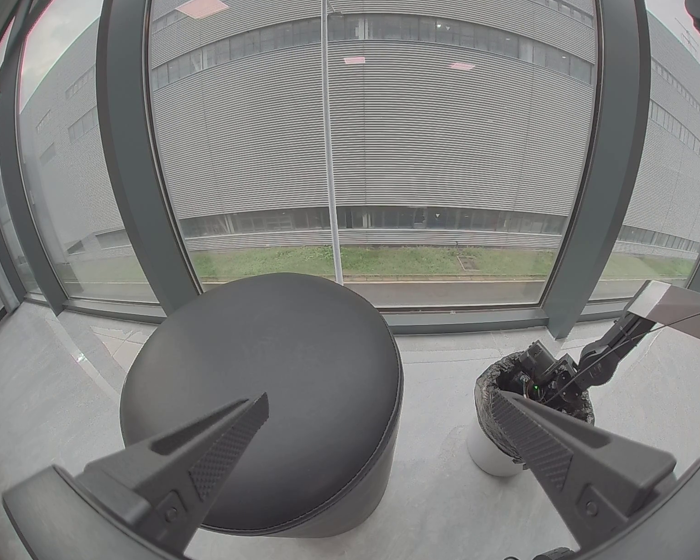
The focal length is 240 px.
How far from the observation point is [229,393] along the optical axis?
18.0 centimetres

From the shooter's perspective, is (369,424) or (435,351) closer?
(369,424)

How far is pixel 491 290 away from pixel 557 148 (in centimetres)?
53.0

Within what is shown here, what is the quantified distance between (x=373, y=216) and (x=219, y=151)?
48.5 centimetres

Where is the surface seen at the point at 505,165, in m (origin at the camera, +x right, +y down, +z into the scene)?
(0.434, -0.328, 0.548)

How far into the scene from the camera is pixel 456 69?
0.43 metres

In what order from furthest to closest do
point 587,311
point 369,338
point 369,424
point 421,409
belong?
point 587,311
point 421,409
point 369,338
point 369,424

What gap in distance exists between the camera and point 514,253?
0.69 metres

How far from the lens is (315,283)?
0.966 feet

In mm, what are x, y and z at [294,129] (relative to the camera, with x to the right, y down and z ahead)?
(-152, -389, 554)

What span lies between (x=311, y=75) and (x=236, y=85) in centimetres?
20.6

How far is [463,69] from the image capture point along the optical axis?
1.409ft

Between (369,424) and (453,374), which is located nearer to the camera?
(369,424)

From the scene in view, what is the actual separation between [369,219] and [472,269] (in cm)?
39.1

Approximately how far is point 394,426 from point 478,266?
70.7cm

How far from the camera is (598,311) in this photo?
0.72m

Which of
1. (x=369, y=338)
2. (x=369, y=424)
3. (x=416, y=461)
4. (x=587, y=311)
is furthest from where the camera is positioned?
(x=587, y=311)

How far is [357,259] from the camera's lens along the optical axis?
0.75 meters

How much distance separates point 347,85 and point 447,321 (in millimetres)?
772

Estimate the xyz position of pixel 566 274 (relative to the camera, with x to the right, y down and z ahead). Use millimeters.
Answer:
(756, -18, 632)

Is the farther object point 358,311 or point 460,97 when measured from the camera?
point 460,97

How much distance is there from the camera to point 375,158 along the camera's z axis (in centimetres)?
58.3

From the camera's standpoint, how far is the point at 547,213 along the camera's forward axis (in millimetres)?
600
